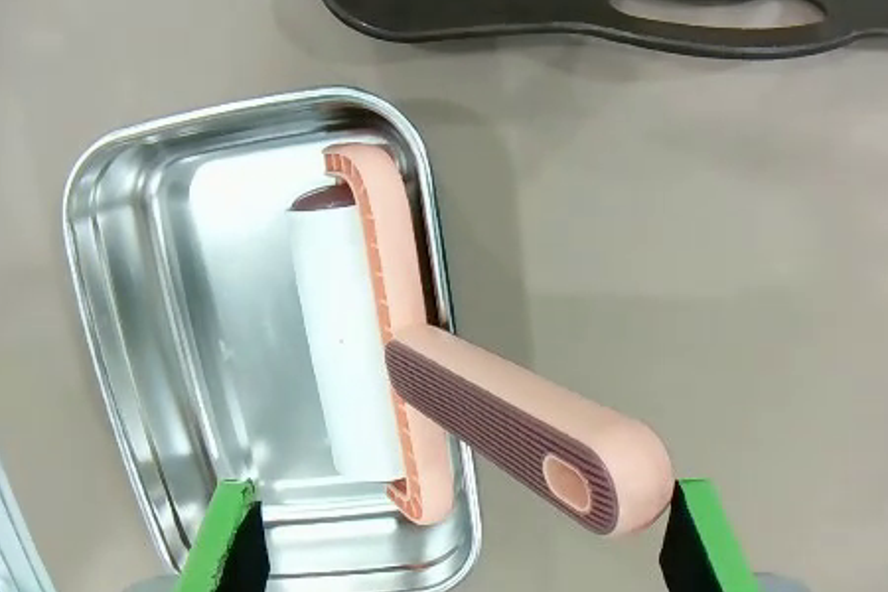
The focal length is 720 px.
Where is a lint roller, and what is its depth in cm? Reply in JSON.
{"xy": [594, 460], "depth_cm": 14.2}
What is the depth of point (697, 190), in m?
0.268
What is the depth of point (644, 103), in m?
0.259
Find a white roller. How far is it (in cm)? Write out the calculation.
Pixel: (326, 237)
Edge pixels: (322, 211), (369, 481)
Size in pixels = sqrt((369 - 322)**2 + (481 - 211)**2) = 274 px
True size ~ 9.3 cm
Depth = focal length * true size / size in pixels = 720 * 9.3 / 274 = 24.4 cm
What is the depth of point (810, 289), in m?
0.279
